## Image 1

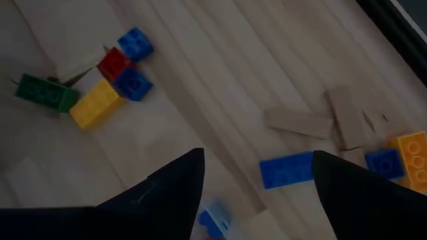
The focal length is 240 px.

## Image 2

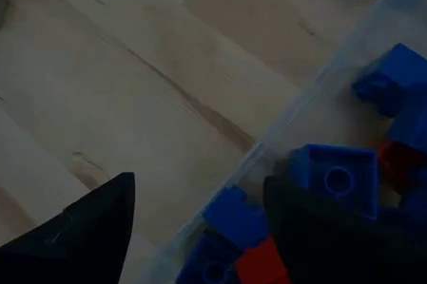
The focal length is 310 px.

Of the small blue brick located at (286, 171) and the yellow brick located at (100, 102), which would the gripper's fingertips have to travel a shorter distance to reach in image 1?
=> The small blue brick.
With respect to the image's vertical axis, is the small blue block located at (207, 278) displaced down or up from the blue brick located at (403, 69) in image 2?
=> Down.
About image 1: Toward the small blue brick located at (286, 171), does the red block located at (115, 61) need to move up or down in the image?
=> Down.
